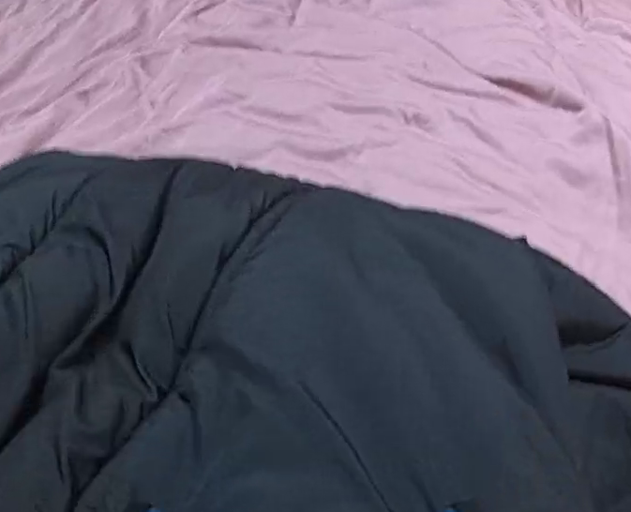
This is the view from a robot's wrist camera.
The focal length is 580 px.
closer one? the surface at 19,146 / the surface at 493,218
The surface at 493,218
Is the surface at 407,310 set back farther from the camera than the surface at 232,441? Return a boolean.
True
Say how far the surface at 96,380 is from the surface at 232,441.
55 mm
